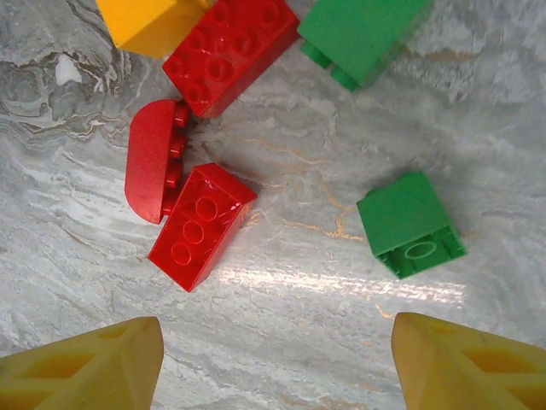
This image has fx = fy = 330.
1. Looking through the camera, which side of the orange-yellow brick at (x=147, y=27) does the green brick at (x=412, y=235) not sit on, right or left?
Left
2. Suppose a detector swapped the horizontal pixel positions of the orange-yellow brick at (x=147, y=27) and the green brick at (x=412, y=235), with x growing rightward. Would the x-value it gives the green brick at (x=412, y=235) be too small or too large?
Too small
